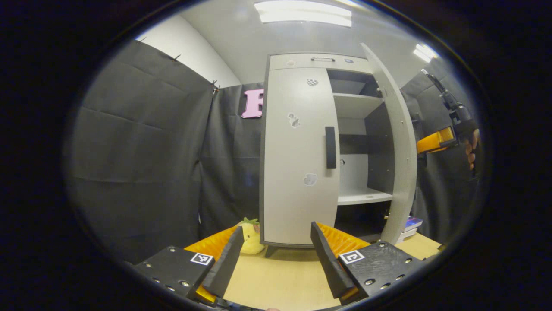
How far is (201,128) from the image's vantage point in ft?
3.519

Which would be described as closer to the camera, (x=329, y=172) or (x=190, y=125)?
(x=329, y=172)

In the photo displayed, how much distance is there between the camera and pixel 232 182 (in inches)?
42.73

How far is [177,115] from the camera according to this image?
80.2 centimetres

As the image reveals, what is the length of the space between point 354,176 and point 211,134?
1161 millimetres

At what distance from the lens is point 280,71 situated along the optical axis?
1.715ft

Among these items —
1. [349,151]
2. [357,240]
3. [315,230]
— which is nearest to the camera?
[357,240]

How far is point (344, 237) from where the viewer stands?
9.9 centimetres

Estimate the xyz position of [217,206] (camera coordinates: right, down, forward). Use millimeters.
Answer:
(-501, 479, 1051)

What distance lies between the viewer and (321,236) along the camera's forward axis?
0.108m

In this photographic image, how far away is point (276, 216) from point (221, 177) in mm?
770

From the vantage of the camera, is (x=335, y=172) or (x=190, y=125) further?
(x=190, y=125)

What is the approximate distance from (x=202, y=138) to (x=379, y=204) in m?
1.366

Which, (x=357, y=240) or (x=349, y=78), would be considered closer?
(x=357, y=240)

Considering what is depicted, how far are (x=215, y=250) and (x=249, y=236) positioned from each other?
0.530 meters

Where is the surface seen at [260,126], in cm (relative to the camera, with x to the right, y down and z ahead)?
(-13.1, -30.1, 114.8)

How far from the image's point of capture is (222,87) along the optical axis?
140.3 centimetres

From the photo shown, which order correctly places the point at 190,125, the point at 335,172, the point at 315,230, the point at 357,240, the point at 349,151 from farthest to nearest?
the point at 190,125
the point at 349,151
the point at 335,172
the point at 315,230
the point at 357,240

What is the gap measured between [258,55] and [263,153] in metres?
2.797

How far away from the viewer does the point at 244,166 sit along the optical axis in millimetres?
1093

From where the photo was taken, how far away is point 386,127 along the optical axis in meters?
0.438

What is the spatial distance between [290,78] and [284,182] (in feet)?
1.606

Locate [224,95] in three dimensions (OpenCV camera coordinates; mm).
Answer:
(-524, -728, 1226)
